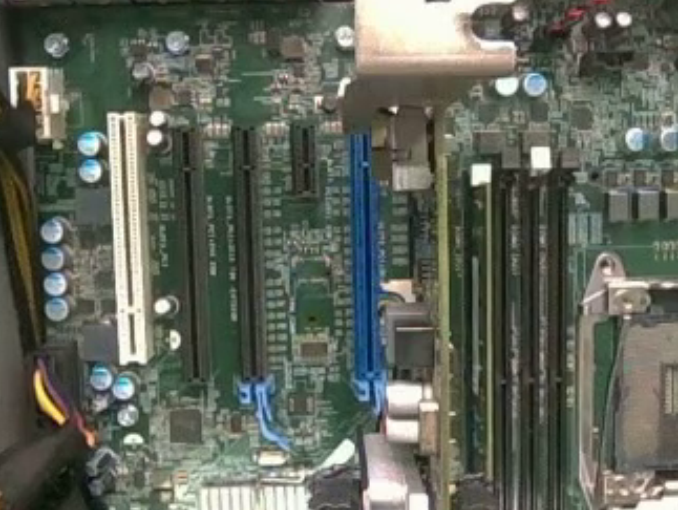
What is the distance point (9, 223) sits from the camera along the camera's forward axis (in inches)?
10.86

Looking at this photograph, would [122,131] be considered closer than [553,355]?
Yes

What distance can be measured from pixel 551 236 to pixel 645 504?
0.342ft

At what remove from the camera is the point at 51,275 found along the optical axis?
0.945 feet

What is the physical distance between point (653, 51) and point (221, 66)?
0.501ft

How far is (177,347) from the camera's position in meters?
0.30

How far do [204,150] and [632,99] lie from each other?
15.3cm

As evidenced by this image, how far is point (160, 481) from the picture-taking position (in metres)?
0.30

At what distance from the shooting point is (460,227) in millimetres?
294

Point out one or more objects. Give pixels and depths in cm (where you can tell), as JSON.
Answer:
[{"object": "gpu", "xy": [410, 368]}, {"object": "motherboard", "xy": [231, 97], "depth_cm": 28.9}]

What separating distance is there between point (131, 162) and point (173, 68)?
37mm

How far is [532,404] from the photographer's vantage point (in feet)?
0.98

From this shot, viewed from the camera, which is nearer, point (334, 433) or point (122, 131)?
point (122, 131)

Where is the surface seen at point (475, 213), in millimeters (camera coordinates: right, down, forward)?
(48, -15, 291)

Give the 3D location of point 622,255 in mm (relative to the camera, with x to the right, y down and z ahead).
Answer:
(102, 0, 297)

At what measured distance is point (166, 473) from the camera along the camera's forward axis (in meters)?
0.30

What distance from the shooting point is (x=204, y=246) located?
292 mm
